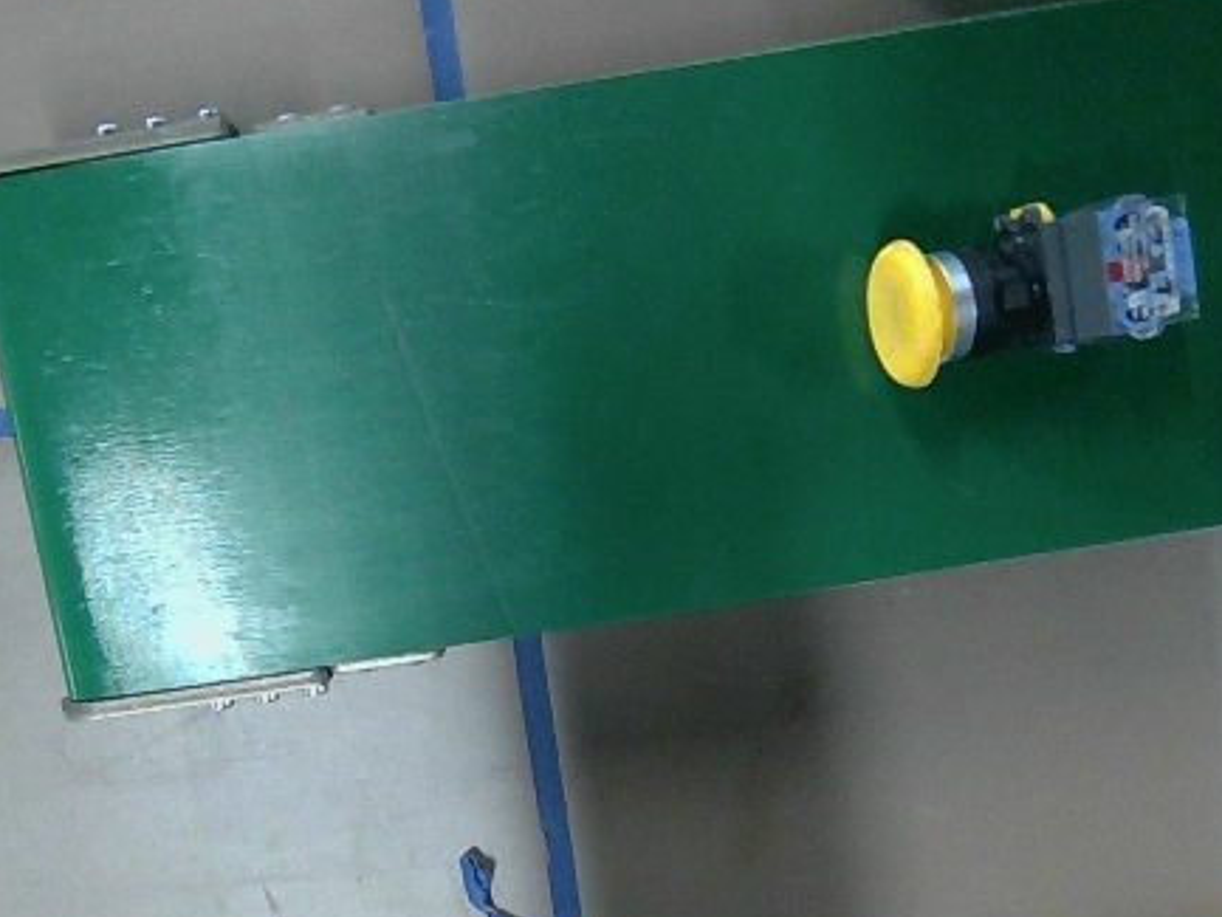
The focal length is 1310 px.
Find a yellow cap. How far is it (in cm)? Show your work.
Location: (907, 286)
Edge pixels: (911, 244), (911, 385)
Apparent size = 385 - 244 = 141 px
True size ≈ 3.6 cm
Depth = focal length · true size / apparent size = 1310 · 3.6 / 141 = 33.4 cm
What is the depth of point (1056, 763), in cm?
45.8
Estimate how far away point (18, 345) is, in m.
0.37
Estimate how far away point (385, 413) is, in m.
0.37
